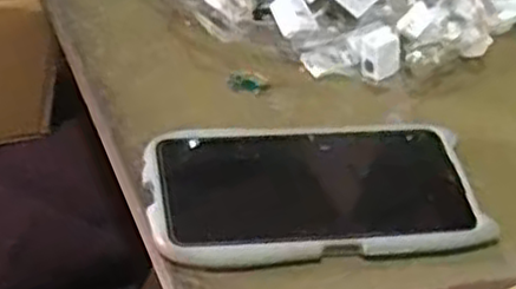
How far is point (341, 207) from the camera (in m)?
0.43
